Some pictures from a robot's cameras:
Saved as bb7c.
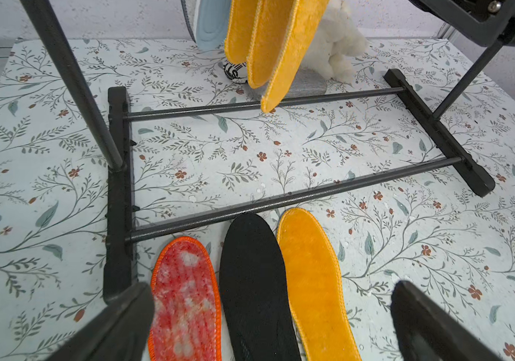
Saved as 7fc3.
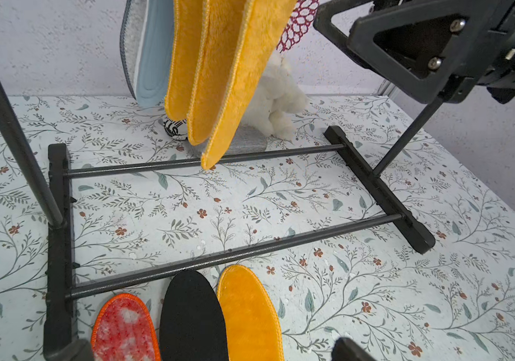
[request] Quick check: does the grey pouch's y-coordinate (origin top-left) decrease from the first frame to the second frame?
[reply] No.
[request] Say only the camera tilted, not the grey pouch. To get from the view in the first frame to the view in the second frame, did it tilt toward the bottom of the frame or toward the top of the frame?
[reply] Toward the top of the frame.
